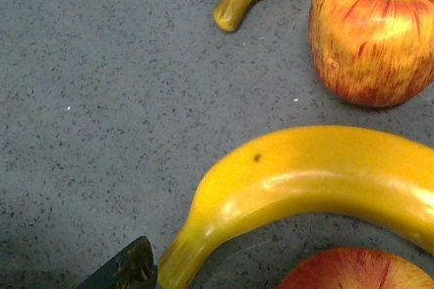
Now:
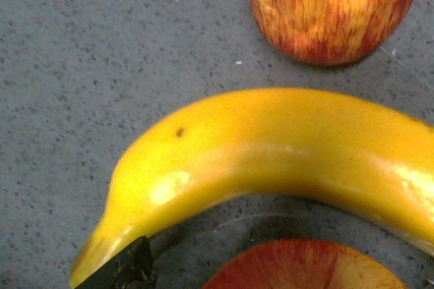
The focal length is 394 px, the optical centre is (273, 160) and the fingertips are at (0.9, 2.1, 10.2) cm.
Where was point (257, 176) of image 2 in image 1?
[317, 197]
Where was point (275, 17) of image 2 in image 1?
[335, 67]
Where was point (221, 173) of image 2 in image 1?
[290, 193]
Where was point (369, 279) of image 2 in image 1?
[416, 280]
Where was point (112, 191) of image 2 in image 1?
[196, 202]
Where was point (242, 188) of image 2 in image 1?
[302, 206]
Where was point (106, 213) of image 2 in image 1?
[189, 221]
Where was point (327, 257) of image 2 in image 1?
[382, 261]
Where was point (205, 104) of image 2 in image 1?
[277, 135]
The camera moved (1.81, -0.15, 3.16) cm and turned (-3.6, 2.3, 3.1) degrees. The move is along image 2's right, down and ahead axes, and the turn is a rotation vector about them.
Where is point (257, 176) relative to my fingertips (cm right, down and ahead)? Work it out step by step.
Same point in image 1: (317, 197)
Lens distortion: small
Corrected for the turn = (317, 197) rotated by (3.6, -2.3, -3.1) degrees = (302, 170)
Shift in x = 302 − 257 = 45 px
Pixels from centre = 302 − 273 = 29 px
Depth = (focal length × move right − pixels from centre × move ahead) ÷ shift = (394 × 1.81 − 29 × 3.16) ÷ 45 = (713.14 − 91.64) ÷ 45 = 621.5 ÷ 45 = 13.8 cm
Right of the camera = (x − centre x) × depth ÷ focal length = (257 − 273) × 13.8 ÷ 394 = -0.6 cm
Down from the camera = (y − centre y) × depth ÷ focal length = (176 − 160) × 13.8 ÷ 394 = 0.6 cm
From the fingertips = (right, down, depth) − fingertips = (-0.6, 0.6, 13.8) − (0.9, 2.1, 10.2) = (-1.5, -1.5, 3.6) cm
Is that point where the fingertips would close? no
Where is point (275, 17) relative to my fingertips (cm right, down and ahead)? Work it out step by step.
Same point in image 1: (335, 67)
Lens distortion: small
Corrected for the turn = (335, 67) rotated by (3.6, -2.3, -3.1) degrees = (314, 38)
Shift in x = 314 − 275 = 39 px
Pixels from centre = 314 − 273 = 41 px
Depth = (focal length × move right − pixels from centre × move ahead) ÷ shift = (394 × 1.81 − 41 × 3.16) ÷ 39 = (713.14 − 129.56) ÷ 39 = 583.58 ÷ 39 = 15.0 cm
Right of the camera = (x − centre x) × depth ÷ focal length = (275 − 273) × 15.0 ÷ 394 = 0.1 cm
Down from the camera = (y − centre y) × depth ÷ focal length = (17 − 160) × 15.0 ÷ 394 = -5.4 cm
From the fingertips = (right, down, depth) − fingertips = (0.1, -5.4, 15.0) − (0.9, 2.1, 10.2) = (-0.8, -7.5, 4.8) cm
Is that point where the fingertips would close? no
